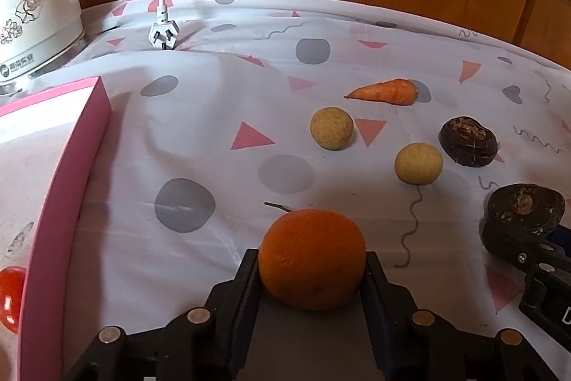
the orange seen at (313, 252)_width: 4 centimetres.
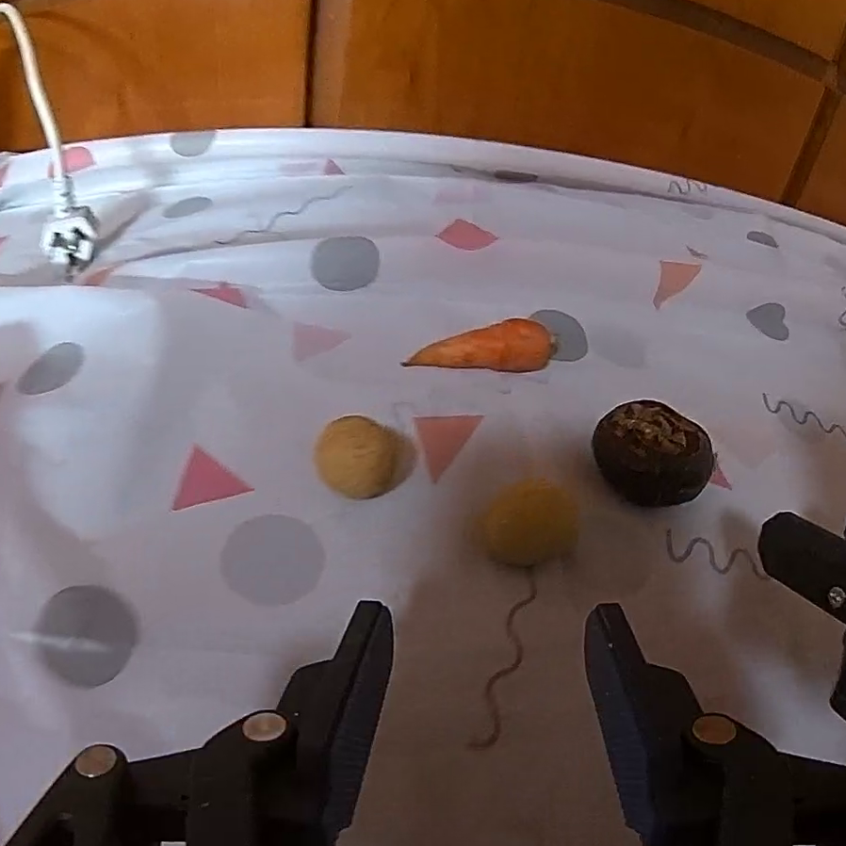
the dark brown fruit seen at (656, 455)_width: 4 centimetres.
